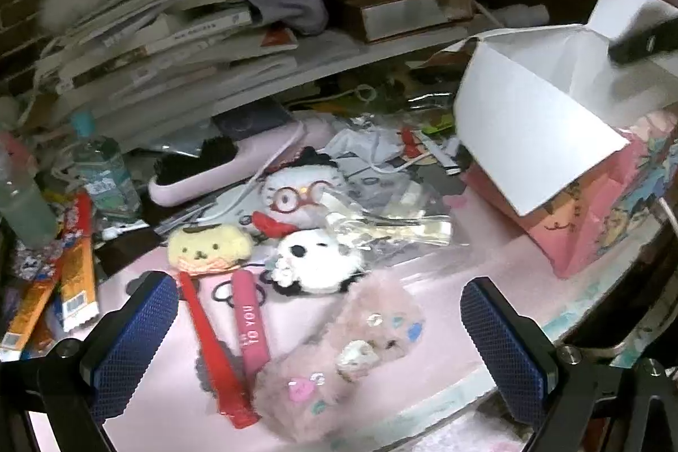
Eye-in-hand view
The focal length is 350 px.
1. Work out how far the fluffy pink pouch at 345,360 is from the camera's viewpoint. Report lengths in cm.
Roughly 15.4 cm
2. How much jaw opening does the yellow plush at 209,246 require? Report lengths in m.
Roughly 0.034 m
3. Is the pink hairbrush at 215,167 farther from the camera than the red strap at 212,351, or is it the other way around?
The pink hairbrush
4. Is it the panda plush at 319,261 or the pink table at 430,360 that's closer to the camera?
The pink table
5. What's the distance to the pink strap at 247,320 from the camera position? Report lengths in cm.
Roughly 19.8 cm
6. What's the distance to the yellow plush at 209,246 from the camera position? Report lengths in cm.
Roughly 23.9 cm
